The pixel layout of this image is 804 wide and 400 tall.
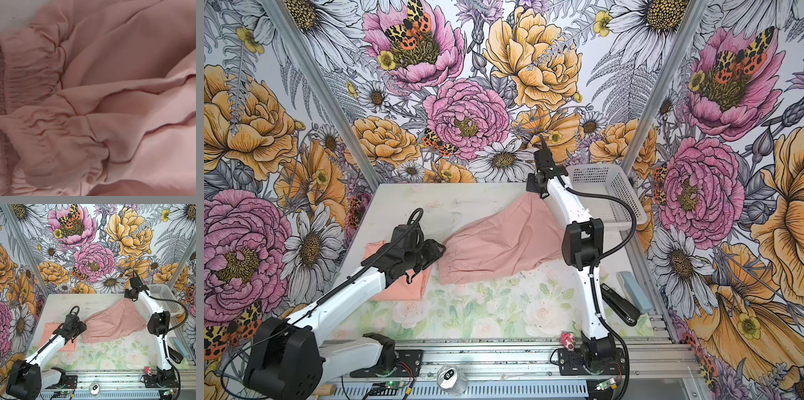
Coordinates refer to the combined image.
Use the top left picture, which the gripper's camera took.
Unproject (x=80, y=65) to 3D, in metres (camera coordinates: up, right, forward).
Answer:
(0.022, -0.012, 0.185)

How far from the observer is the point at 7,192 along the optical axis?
142mm

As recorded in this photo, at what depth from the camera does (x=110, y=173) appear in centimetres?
12.3

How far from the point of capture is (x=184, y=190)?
179 millimetres

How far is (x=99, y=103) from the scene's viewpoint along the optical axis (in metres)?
0.143

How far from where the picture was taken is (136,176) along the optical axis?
0.510 ft

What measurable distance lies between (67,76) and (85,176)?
0.079m

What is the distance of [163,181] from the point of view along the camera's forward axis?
17.1 centimetres

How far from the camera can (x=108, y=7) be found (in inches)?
8.12

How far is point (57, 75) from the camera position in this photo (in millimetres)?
175

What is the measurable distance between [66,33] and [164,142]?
10.0 cm

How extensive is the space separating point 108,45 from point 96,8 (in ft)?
0.098

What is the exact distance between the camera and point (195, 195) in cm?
18.3

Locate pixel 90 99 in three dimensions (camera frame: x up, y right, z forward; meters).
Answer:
(-0.001, -0.004, 0.140)

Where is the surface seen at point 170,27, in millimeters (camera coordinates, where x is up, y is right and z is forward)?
(60, 67, 224)
